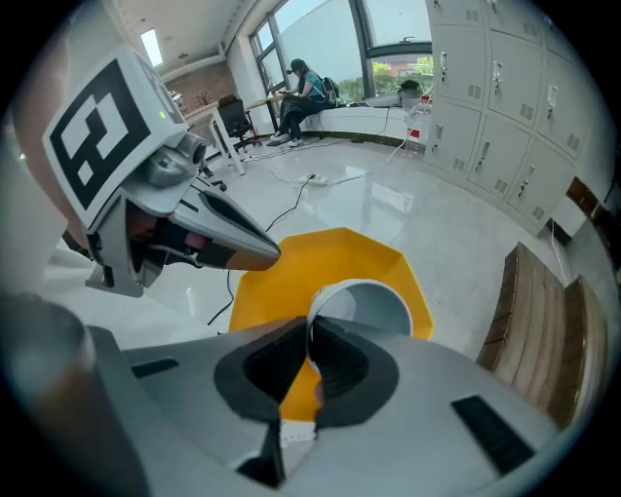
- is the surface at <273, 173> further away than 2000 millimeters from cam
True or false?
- false
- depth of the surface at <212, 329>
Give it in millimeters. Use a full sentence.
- The surface at <212, 329> appears at a camera distance of 443 millimeters.
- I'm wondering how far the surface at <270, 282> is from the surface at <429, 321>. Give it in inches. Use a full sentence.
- The actual distance between the surface at <429, 321> and the surface at <270, 282> is close to 9.0 inches.
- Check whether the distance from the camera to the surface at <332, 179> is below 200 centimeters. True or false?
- true
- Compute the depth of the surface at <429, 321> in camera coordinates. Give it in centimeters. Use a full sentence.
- From the lens, the surface at <429, 321> is about 11.8 centimeters away.
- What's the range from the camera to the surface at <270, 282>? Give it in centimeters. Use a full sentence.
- The surface at <270, 282> appears at a camera distance of 24.3 centimeters.
